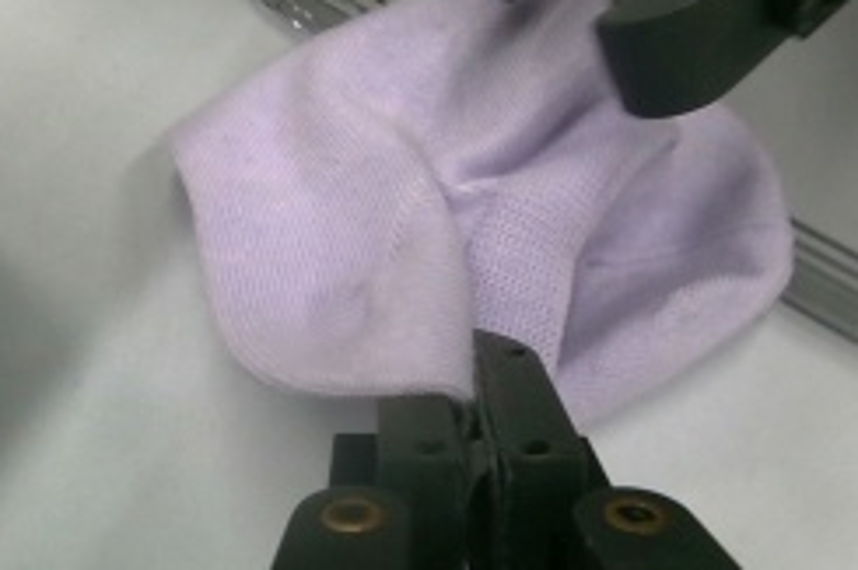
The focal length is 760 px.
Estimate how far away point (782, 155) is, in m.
0.154
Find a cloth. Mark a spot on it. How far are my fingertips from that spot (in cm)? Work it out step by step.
Where the fingertips would meet: pixel (444, 396), depth ≈ 11.4 cm
Cloth: pixel (436, 194), depth ≈ 10.4 cm
Ahead = object depth - fingertip depth = 10.4 - 11.4 = -1.0 cm
Right of the fingertips ≈ -0.2 cm
Down from the fingertips ≈ -2.8 cm
Straight-line distance = √(ahead² + right² + down²) = √((-1.0)² + (-0.2)² + (-2.8)²) = 3.0 cm
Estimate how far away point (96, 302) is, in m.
0.124
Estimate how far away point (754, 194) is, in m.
0.123
